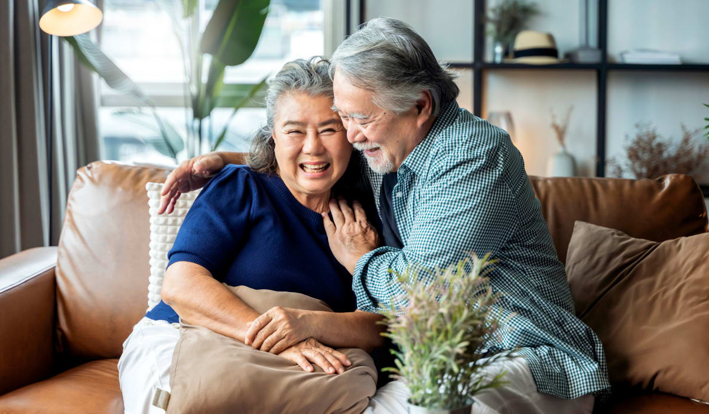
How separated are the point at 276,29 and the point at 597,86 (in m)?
2.14

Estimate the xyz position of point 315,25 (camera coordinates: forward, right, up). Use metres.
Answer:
(3.96, -0.26, 1.19)

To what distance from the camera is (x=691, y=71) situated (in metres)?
3.93

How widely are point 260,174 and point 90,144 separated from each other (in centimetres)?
230

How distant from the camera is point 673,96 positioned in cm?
399

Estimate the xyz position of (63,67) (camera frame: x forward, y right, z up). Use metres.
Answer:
(3.28, -1.59, 0.76)

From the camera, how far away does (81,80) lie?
3.48 metres

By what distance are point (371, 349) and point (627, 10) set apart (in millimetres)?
3444

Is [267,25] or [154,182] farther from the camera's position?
[267,25]

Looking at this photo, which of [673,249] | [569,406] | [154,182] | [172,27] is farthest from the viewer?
[172,27]

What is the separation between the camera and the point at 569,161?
3.78 meters

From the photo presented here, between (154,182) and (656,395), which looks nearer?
(656,395)

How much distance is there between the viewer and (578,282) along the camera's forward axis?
1.66 meters

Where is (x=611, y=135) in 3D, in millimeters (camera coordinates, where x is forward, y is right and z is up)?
(3994, 1712, 478)

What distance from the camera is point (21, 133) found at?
2904 millimetres

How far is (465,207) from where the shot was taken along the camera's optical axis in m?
1.23

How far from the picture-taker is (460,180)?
1261 millimetres

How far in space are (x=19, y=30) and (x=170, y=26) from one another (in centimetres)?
101

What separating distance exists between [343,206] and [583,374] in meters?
0.72

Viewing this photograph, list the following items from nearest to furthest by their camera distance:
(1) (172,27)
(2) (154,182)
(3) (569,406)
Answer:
(3) (569,406) < (2) (154,182) < (1) (172,27)

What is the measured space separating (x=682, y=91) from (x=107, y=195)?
3.71 metres

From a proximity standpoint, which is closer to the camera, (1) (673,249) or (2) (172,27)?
(1) (673,249)

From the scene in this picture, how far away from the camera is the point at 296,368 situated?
1214mm
